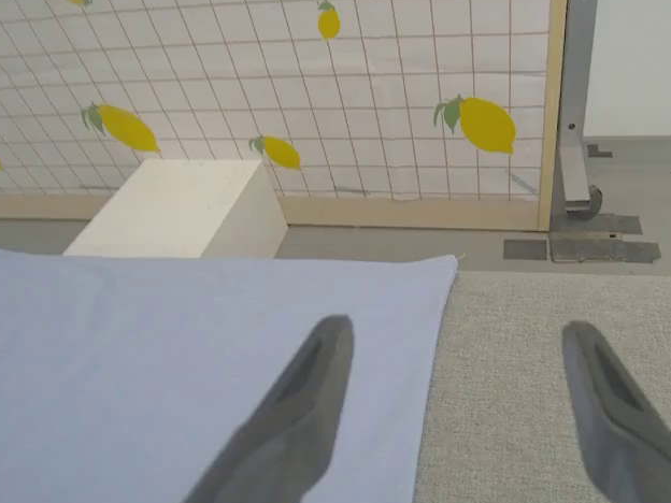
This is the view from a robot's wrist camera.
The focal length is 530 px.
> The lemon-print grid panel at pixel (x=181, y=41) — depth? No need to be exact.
The camera is 810 mm from the lemon-print grid panel at pixel (x=181, y=41).
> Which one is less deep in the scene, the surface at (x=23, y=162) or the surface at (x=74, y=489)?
Should be the surface at (x=74, y=489).
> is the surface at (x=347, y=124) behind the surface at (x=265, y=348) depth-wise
yes
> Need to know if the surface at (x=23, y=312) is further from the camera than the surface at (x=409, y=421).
yes
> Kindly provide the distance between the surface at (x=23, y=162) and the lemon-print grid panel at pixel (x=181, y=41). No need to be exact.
They're about 459 mm apart.
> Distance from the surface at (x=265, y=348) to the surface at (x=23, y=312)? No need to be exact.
Estimated: 189 mm.
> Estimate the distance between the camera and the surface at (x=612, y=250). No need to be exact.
It's roughly 775 mm from the lens.
